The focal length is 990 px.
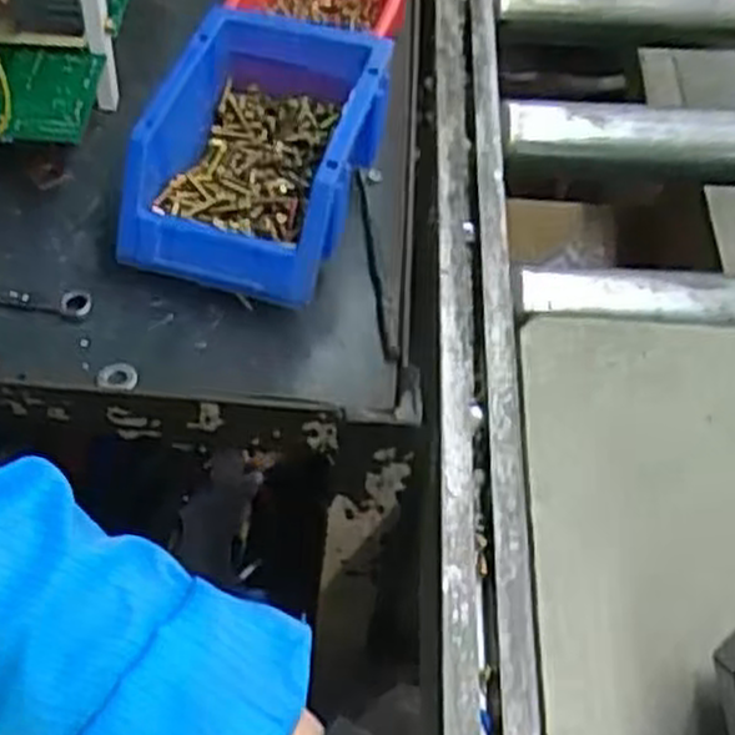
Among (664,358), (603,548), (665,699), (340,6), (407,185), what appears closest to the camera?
(665,699)

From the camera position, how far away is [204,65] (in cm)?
54.9

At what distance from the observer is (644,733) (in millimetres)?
411

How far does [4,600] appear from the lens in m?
0.292

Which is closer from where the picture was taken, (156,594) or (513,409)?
(156,594)

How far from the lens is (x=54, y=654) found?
0.293 meters

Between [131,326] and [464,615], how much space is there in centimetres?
22.3

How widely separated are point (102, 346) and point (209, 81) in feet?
0.536

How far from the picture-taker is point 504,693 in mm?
423

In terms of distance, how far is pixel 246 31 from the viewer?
0.556 metres

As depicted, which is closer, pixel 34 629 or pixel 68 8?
pixel 34 629

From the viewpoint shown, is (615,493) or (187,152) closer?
(615,493)

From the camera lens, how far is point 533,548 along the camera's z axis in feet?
1.529

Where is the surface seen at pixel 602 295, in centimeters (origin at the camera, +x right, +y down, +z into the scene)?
(13.1, -4.0, 58.3)

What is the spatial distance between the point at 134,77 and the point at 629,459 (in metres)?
0.417

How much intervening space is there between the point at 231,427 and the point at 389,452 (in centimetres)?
8.0

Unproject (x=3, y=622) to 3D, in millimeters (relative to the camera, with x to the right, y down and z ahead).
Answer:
(-111, 78, 290)

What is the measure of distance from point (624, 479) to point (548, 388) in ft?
0.206

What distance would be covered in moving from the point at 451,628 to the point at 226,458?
451 millimetres

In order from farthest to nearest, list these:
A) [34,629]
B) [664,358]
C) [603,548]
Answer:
[664,358] → [603,548] → [34,629]

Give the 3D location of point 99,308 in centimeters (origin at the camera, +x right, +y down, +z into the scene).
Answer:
(-14.1, -3.1, 51.4)

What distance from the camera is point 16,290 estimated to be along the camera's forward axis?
20.45 inches

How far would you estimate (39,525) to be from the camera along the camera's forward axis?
312mm
